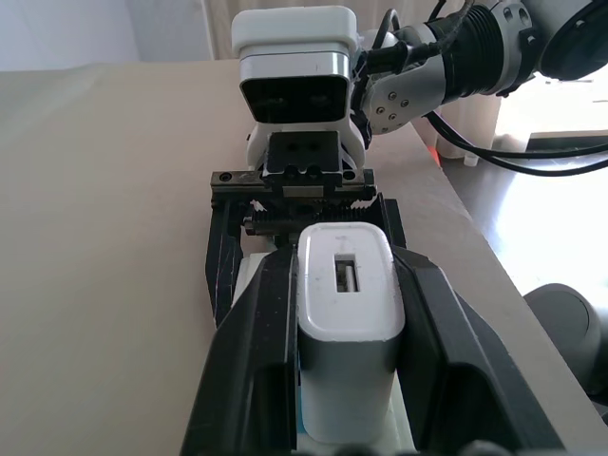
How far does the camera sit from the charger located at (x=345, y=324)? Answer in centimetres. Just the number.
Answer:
7.3
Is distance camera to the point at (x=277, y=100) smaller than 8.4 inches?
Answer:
yes
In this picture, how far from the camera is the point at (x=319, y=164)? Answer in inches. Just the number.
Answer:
6.9
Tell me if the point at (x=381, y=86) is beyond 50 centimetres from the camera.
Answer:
no
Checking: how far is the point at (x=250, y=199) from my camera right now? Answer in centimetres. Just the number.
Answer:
18.2
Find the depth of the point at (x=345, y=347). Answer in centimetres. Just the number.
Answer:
7.1
